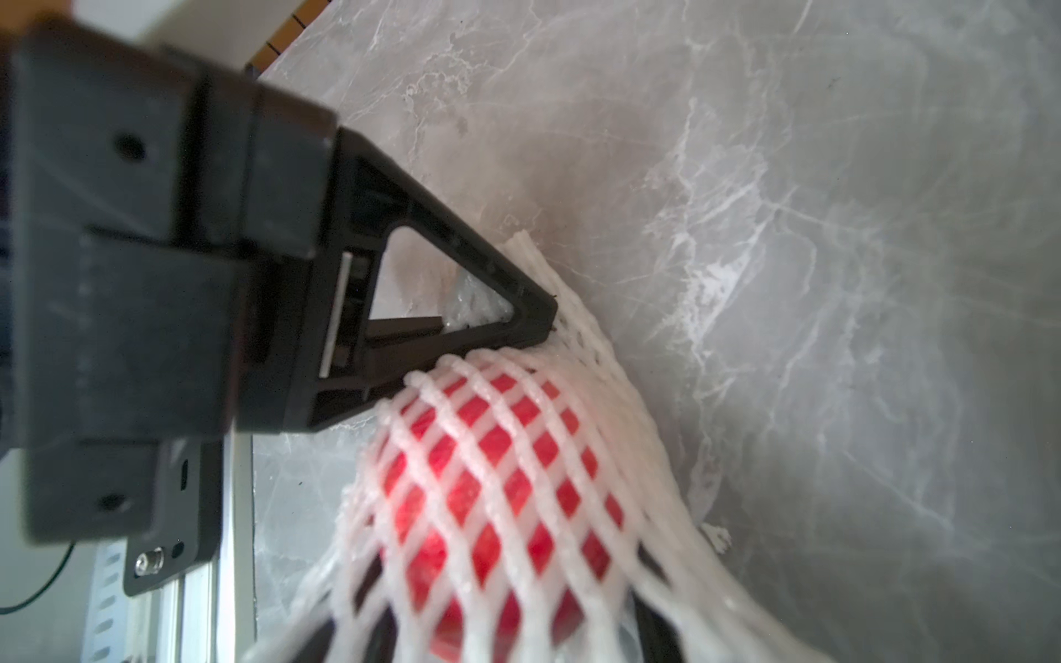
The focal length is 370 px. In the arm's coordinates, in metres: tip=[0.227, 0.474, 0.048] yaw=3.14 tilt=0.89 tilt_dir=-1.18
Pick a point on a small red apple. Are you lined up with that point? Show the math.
Small red apple: at (493, 453)
Where the gripper would land if lowered vertically: (521, 535)
Offset right in the image: about 0.003 m
Offset up in the image: about 0.018 m
Image right, in the arm's axes = (cos(yaw), sin(yaw)) = (cos(3.14), sin(3.14)) = (-1.000, 0.002)
Image up, in the arm's axes = (-sin(yaw), cos(yaw)) = (-0.002, -1.000)
Move = offset right * image right + offset up * image up = 0.003 * (-1.000, 0.002) + 0.018 * (-0.002, -1.000) = (-0.003, -0.018) m
New position = tip + move = (0.227, 0.474) + (-0.003, -0.018) = (0.224, 0.456) m
Length of the move = sqrt((-0.003)^2 + (-0.018)^2) = 0.018 m
Lined up (within 0.02 m)? 0.018 < 0.02, so yes
